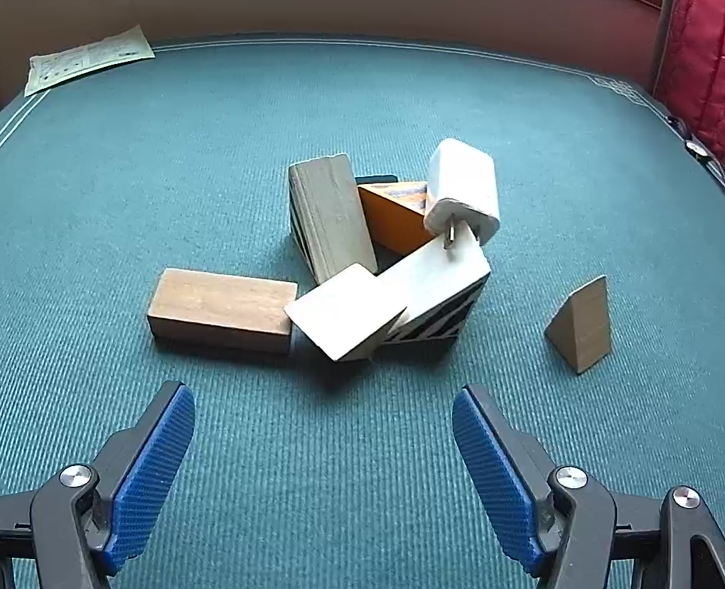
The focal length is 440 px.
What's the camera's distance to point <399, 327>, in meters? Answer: 0.173 m
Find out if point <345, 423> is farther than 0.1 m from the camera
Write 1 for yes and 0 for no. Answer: 1
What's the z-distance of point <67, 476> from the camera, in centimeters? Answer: 6.6 cm
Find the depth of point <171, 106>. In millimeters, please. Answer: 298 mm
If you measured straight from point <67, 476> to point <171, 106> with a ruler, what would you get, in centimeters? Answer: 31.1 cm
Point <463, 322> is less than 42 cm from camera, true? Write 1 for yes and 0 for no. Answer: 1
